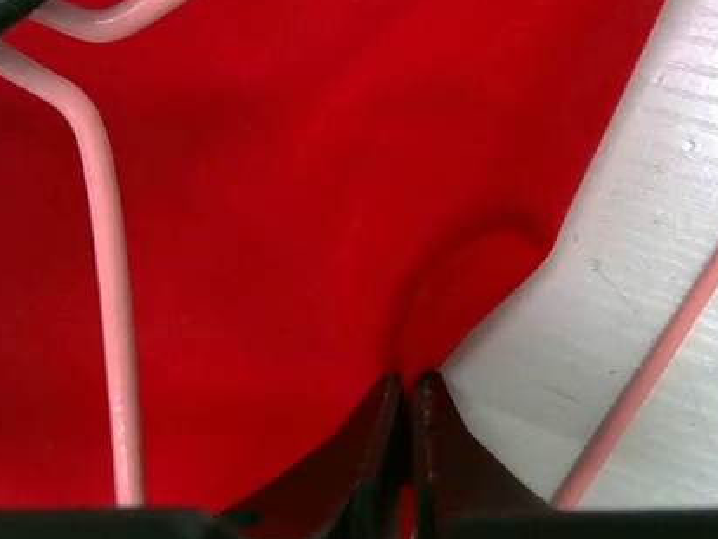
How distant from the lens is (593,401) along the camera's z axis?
136 millimetres

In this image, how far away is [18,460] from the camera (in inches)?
7.44

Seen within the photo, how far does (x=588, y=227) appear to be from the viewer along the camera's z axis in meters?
0.137

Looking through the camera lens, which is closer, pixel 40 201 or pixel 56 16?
pixel 56 16

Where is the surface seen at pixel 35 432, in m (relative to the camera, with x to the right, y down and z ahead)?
(-0.084, 0.043, 0.187)

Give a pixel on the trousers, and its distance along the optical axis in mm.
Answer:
(328, 141), 150 mm

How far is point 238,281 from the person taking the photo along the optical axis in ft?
0.527

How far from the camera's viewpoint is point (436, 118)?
139mm

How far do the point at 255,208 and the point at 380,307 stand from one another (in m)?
0.037

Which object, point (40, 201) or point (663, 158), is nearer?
point (663, 158)

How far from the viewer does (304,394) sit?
15.6cm

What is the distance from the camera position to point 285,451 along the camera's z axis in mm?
160

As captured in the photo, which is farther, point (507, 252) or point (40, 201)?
point (40, 201)

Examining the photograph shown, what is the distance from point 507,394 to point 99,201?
0.104 m

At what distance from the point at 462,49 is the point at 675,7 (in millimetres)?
43

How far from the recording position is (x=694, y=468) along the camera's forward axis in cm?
12.7

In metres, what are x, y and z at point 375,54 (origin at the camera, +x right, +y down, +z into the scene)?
(0.004, -0.044, 0.145)
